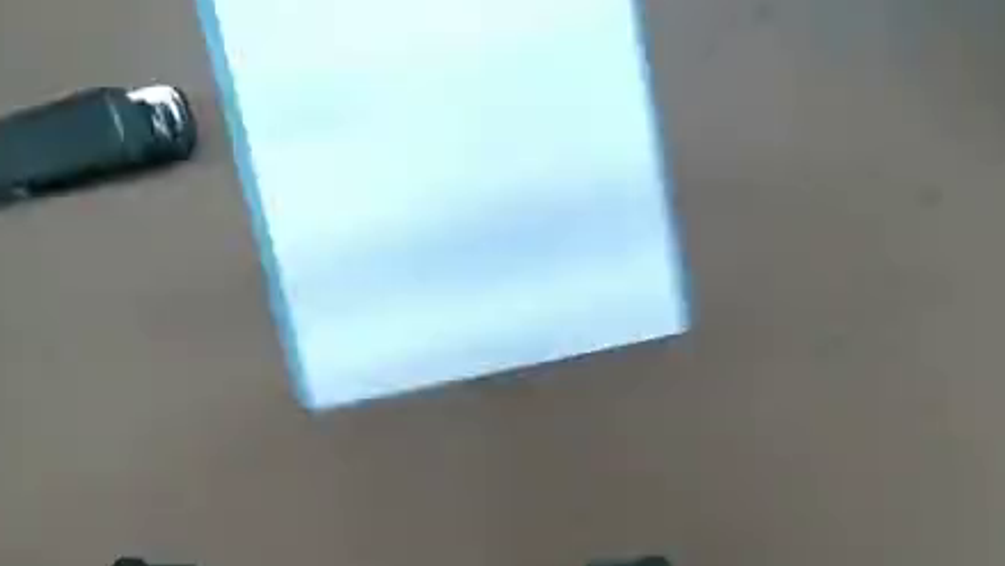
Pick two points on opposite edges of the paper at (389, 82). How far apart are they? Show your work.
Actual size ≈ 22.2 cm
Edges: (224, 118), (640, 28)
Size in the image = √((640 − 224)² + (118 − 28)²) = 426 px
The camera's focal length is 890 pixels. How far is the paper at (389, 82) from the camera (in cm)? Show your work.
Distance from the camera = focal length × actual size / size in the image = 890 × 22.2 / 426 = 46.4 cm
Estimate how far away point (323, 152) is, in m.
0.468
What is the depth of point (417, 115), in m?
0.465
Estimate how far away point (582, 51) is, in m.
0.460
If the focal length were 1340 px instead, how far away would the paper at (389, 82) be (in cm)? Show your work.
Distance from the camera = focal length × actual size / size in the image = 1340 × 22.2 / 426 = 69.8 cm
